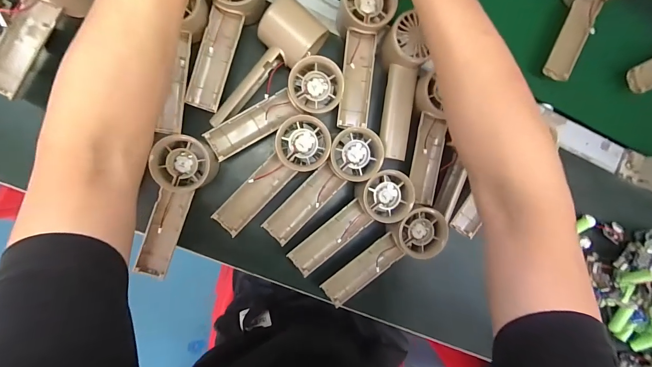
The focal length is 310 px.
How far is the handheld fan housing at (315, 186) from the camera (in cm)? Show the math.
Edge pixels: (376, 134), (273, 237)
True span ≈ 16.4 cm
Apparent span = √((376 − 273)² + (237 − 134)²) = 146 px
Distance = focal length × true span / apparent span = 310 × 16.4 / 146 = 34.8 cm
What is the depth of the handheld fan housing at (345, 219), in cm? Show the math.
Edge pixels: (288, 258), (411, 182)
True span ≈ 16.5 cm
Apparent span = √((411 − 288)² + (258 − 182)²) = 145 px
Distance = focal length × true span / apparent span = 310 × 16.5 / 145 = 35.3 cm
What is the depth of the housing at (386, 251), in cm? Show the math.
Edge pixels: (332, 301), (445, 218)
True span ≈ 16.4 cm
Apparent span = √((445 − 332)² + (301 − 218)²) = 140 px
Distance = focal length × true span / apparent span = 310 × 16.4 / 140 = 36.3 cm
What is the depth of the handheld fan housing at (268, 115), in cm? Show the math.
Edge pixels: (217, 160), (338, 67)
True span ≈ 16.2 cm
Apparent span = √((338 − 217)² + (160 − 67)²) = 153 px
Distance = focal length × true span / apparent span = 310 × 16.2 / 153 = 32.8 cm
